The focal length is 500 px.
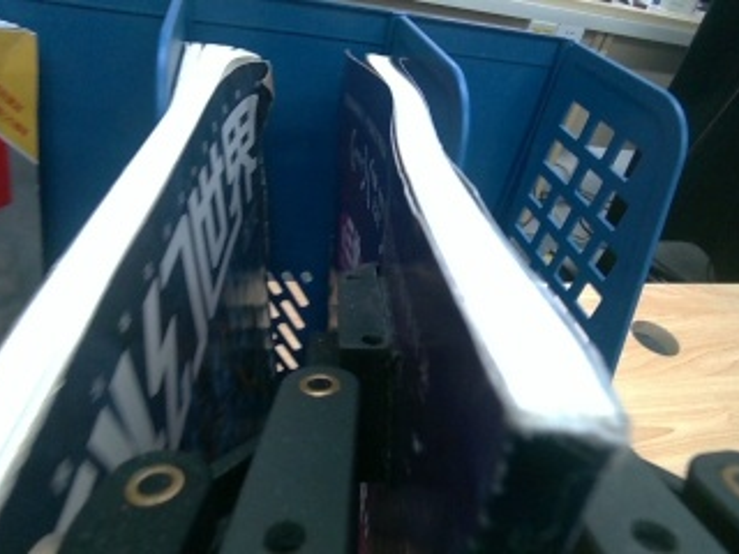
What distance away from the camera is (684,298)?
0.595 meters

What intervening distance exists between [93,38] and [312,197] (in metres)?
0.111

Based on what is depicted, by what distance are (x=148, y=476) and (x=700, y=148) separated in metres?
1.665

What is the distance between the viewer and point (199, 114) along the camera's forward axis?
11.3 centimetres

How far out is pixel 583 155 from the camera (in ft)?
0.714

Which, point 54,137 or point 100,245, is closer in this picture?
point 100,245

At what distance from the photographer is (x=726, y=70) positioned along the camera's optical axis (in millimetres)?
1297

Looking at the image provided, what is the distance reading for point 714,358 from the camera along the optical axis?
1.699 ft

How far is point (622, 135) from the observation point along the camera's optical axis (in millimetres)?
197

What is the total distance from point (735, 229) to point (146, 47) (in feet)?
5.871

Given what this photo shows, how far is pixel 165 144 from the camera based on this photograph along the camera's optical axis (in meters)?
0.099

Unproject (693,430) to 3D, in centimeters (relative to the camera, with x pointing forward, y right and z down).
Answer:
(43.7, 27.6, 13.1)

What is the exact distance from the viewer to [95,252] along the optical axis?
2.80 inches

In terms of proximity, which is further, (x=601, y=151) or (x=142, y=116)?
(x=601, y=151)

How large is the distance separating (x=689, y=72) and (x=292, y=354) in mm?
1459

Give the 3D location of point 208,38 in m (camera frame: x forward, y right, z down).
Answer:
(0.189, -0.062, -0.092)

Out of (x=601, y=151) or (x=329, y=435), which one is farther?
(x=601, y=151)

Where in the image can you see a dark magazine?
(458, 312)
